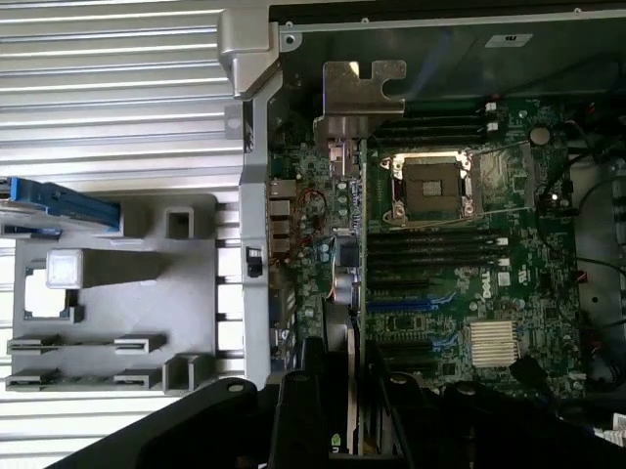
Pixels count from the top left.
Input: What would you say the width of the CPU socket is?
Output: approximately 8.5 centimetres
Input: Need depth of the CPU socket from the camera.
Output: approximately 38.9 centimetres
